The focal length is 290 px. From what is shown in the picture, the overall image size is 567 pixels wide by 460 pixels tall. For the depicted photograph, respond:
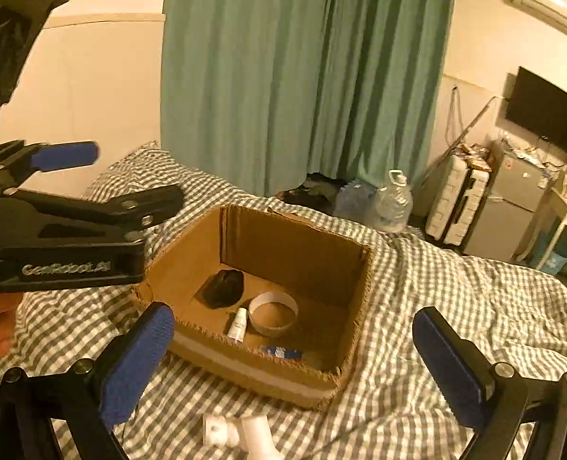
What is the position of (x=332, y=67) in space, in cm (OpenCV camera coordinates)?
(38.6, -132.0, 207.2)

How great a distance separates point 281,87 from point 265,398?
5.528ft

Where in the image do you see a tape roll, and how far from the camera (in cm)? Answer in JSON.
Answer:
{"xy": [274, 312], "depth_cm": 49.8}

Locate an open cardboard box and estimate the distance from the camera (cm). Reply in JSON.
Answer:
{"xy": [248, 371], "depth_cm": 31.1}

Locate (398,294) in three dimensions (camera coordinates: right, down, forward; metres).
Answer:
(0.217, 0.123, 0.511)

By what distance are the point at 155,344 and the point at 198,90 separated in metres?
1.255

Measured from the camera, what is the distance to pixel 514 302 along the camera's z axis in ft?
1.694

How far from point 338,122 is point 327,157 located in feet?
1.085

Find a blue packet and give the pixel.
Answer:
(281, 352)

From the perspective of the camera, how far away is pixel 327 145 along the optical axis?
2.419 metres

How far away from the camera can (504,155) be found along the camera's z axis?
4.647ft

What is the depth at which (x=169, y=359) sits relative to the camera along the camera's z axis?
407 mm

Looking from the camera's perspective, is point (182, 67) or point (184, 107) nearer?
point (182, 67)

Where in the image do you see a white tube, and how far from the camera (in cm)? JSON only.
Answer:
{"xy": [238, 324], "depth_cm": 45.2}

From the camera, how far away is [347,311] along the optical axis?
0.487 meters

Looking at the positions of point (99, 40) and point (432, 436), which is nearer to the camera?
point (432, 436)

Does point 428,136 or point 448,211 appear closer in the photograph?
point 448,211

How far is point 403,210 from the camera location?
5.607ft

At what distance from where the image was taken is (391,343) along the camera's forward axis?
1.452 ft

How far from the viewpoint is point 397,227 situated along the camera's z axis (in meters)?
1.769

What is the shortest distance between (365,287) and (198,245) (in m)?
0.273
